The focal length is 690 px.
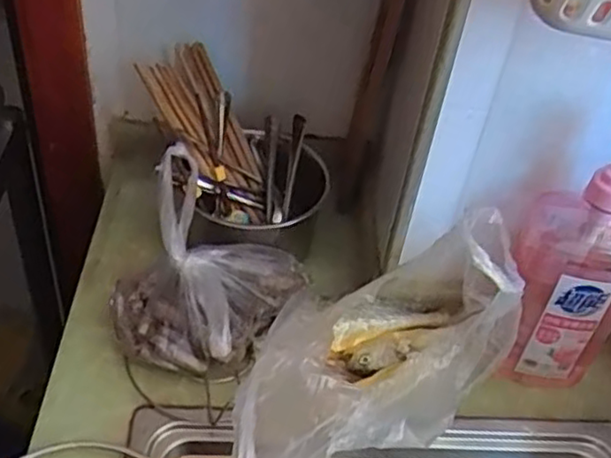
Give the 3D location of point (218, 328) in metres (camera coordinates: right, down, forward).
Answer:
(-0.063, 0.072, 0.505)

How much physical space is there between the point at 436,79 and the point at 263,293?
0.238 m

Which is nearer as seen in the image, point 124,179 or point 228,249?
point 228,249

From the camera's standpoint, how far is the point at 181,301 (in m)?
0.605

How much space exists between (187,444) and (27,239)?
0.586m

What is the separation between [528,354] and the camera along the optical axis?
24.30 inches

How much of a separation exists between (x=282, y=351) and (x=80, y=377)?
20.9cm

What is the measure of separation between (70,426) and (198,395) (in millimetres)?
106

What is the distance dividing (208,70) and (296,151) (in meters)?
0.130

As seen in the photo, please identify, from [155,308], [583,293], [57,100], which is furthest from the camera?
[57,100]

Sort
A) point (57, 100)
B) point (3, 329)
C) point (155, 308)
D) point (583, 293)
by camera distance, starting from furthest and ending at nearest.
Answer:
1. point (3, 329)
2. point (57, 100)
3. point (155, 308)
4. point (583, 293)

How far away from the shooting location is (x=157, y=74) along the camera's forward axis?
74.1 cm

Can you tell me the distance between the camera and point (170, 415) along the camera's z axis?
23.15 inches

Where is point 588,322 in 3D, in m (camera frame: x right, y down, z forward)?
(0.237, 0.078, 0.578)

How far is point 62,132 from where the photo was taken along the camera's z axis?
2.508 feet

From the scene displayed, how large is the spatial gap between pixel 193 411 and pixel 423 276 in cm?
24.3

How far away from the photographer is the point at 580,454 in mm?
607

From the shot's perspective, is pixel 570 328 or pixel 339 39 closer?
pixel 570 328

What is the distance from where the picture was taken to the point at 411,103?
0.798m

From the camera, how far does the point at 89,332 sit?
645mm

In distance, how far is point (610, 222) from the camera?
0.537 m

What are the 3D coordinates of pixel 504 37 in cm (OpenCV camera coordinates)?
(13.0, -12.5, 45.3)

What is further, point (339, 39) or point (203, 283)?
point (339, 39)
